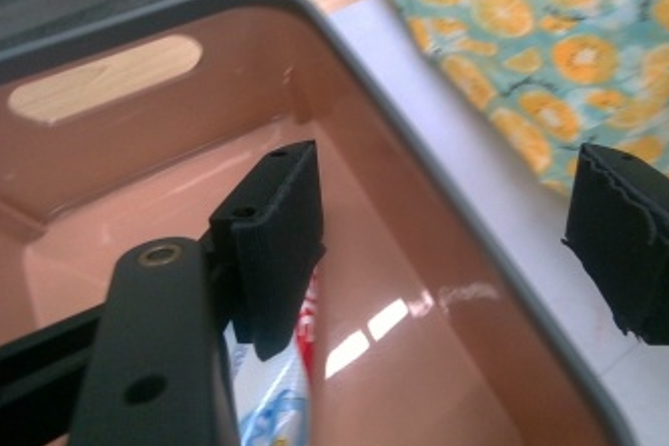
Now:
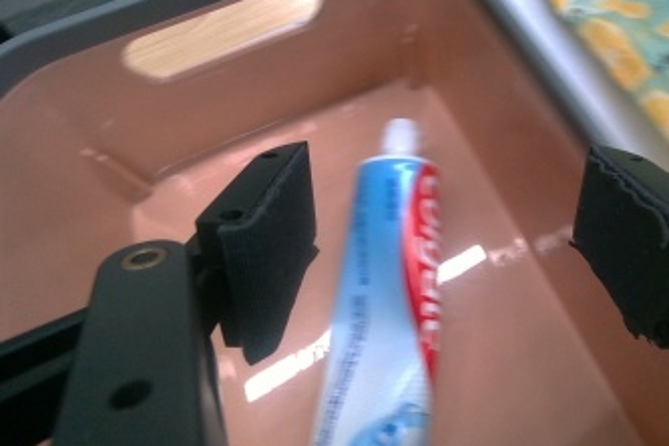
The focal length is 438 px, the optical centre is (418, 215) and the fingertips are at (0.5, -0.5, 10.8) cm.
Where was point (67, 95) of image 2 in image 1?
out of view
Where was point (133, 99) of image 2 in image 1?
[20, 142]
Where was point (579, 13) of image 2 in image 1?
[439, 52]
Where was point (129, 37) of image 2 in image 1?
[16, 83]
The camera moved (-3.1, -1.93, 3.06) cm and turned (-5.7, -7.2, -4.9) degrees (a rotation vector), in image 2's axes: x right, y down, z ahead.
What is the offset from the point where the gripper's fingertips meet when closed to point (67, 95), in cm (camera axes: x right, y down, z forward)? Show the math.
Match in image 1: out of view, so can't triangulate
Depth ≈ 17.8 cm
Right of the camera = (x - centre x) * depth / focal length = (67 - 418) * 17.8 / 438 = -14.3 cm
Down from the camera = (y - centre y) * depth / focal length = (95 - 215) * 17.8 / 438 = -4.9 cm
From the fingertips = (right, down, depth) - fingertips = (-14.3, -4.9, 17.8) - (0.5, -0.5, 10.8) = (-14.8, -4.4, 7.0) cm
Would closing now pinch that exact spot? no
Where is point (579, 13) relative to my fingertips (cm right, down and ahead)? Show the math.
Match in image 1: (439, 52)
Lens distortion: small
Corrected for the turn = (439, 52) rotated by (5.7, 7.2, 4.9) degrees = (514, 2)
Disparity in x = 514 - 579 = -65 px
Pixels from centre = 514 - 418 = 96 px
Depth = (focal length * move right - pixels from centre * move ahead) / disparity = (438 * (-3.1) - 96 * 3.06) / (-65) = (-1357.8 - 293.76) / (-65) = -1651.56 / (-65) = 25.4 cm
Right of the camera ≈ 9.5 cm
Down from the camera ≈ -11.9 cm
From the fingertips = (right, down, depth) - fingertips = (9.5, -11.9, 25.4) - (0.5, -0.5, 10.8) = (9.0, -11.4, 14.6) cm
Would closing now pinch that exact spot? no
